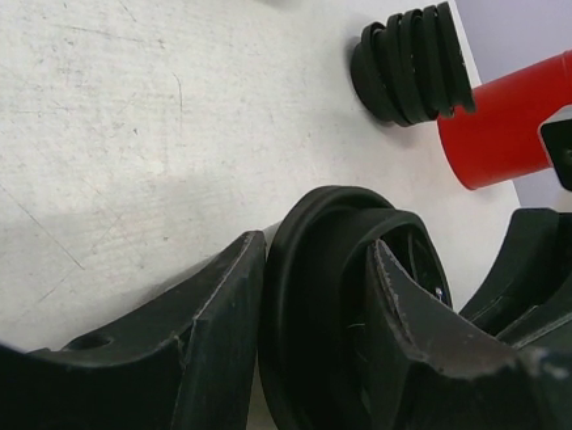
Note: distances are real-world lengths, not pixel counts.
- Work out how far pixel (71,114) is from pixel (50,129). Tell me briefly.
- 12 mm or so.
- pixel (126,206) or pixel (330,129) nearer to camera
Tell me briefly.
- Pixel (126,206) is nearer the lens.
- How far are pixel (181,190) and pixel (126,206) from each other? Tell me briefly.
- Roughly 31 mm.
